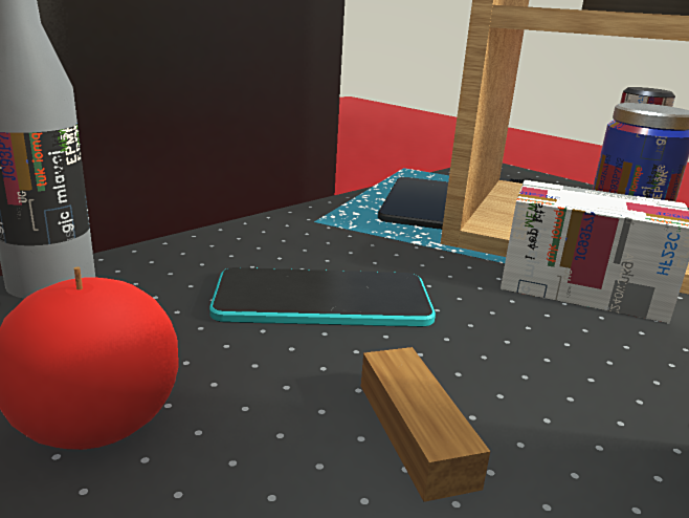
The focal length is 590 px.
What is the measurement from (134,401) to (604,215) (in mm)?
333

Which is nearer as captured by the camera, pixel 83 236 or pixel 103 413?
pixel 103 413

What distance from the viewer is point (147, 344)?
259 millimetres

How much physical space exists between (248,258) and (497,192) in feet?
1.027

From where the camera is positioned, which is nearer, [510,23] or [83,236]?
[83,236]

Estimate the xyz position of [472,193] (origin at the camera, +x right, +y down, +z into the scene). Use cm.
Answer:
(12.2, -6.2, 55.9)

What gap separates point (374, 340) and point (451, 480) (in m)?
0.135

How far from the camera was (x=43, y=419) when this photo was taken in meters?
0.242

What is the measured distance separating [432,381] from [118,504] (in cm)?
15.8

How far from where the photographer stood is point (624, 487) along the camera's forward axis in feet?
0.901

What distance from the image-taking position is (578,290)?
443 millimetres

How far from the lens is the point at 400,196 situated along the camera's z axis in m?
0.654

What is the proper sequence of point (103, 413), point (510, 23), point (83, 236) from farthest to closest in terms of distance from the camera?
point (510, 23) → point (83, 236) → point (103, 413)

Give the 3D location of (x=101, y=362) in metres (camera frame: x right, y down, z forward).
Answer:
(-0.101, 0.043, 0.244)

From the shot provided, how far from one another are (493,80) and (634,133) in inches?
5.76

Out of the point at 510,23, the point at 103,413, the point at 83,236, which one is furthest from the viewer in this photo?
the point at 510,23

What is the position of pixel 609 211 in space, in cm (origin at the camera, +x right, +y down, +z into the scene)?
(19.1, -3.4, 42.4)

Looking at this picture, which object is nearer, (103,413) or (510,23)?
(103,413)

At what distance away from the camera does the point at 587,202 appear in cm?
44.0

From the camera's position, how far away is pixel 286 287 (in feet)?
1.405

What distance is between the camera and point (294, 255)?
0.506 metres

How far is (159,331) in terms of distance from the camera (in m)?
0.269
